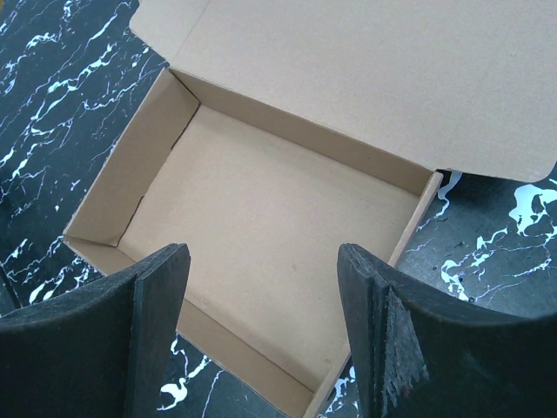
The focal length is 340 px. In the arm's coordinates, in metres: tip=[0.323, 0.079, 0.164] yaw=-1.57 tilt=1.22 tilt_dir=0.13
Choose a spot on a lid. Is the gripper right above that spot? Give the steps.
Lid: pixel (441, 83)
Where the gripper would land: (320, 285)
Gap right in the picture ≈ 0.102 m
Gap up in the picture ≈ 0.126 m
Picture right, in the arm's axes = (cos(yaw), sin(yaw)) = (cos(-1.57), sin(-1.57)) = (0.001, -1.000)
Picture up, in the arm's axes = (-sin(yaw), cos(yaw)) = (1.000, 0.001)
Move = gap right · picture right + gap up · picture up = 0.102 · (0.001, -1.000) + 0.126 · (1.000, 0.001) = (0.126, -0.102) m
Target = tip + move = (0.323, 0.079) + (0.126, -0.102) = (0.449, -0.023) m
Distance to move = √(0.126² + (-0.102)²) = 0.162 m
Lined up (within 0.02 m)? 0.162 ≥ 0.02, so no
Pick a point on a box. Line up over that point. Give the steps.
Box: pixel (291, 138)
Where the gripper would land: (320, 285)
Gap right in the picture ≈ -0.020 m
Gap up in the picture ≈ 0.133 m
Picture right, in the arm's axes = (cos(yaw), sin(yaw)) = (cos(-1.57), sin(-1.57)) = (0.001, -1.000)
Picture up, in the arm's axes = (-sin(yaw), cos(yaw)) = (1.000, 0.001)
Move = gap right · picture right + gap up · picture up = -0.020 · (0.001, -1.000) + 0.133 · (1.000, 0.001) = (0.133, 0.020) m
Target = tip + move = (0.323, 0.079) + (0.133, 0.020) = (0.456, 0.099) m
Distance to move = √(0.133² + 0.020²) = 0.134 m
Already lined up (within 0.02 m)? 0.134 ≥ 0.02, so no
